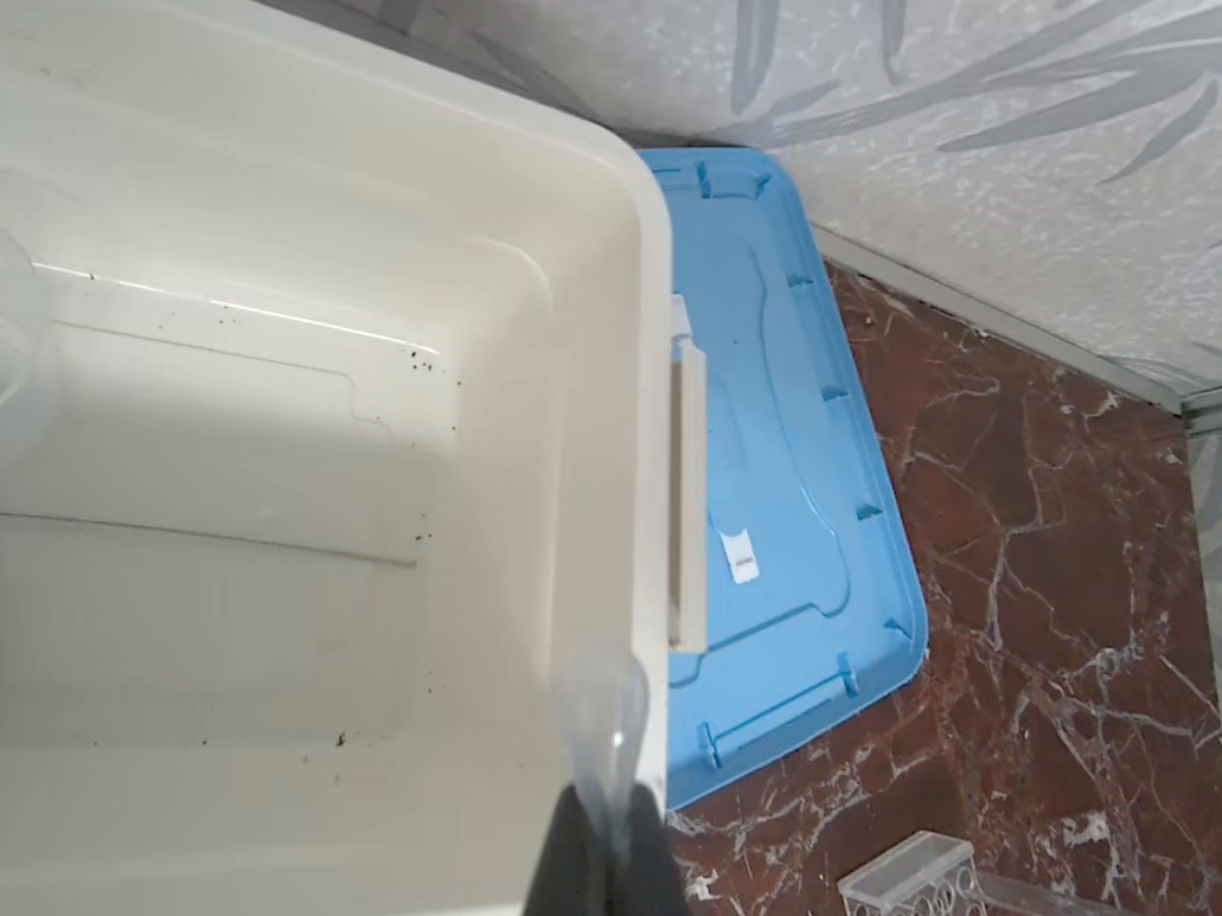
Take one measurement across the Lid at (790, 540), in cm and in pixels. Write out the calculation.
True span ≈ 34.7 cm
Endpoints: (774, 160), (799, 746)
Span in the image = √((799 − 774)² + (746 − 160)²) = 587 px
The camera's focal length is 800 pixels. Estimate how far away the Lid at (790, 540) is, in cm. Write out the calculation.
Depth = focal length × true span ÷ span in the image = 800 × 34.7 ÷ 587 = 47.3 cm
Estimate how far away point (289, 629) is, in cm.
35.0
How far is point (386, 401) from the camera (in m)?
0.396
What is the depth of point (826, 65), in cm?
47.0
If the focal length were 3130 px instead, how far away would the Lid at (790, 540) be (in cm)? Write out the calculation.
Depth = focal length × true span ÷ span in the image = 3130 × 34.7 ÷ 587 = 185.0 cm
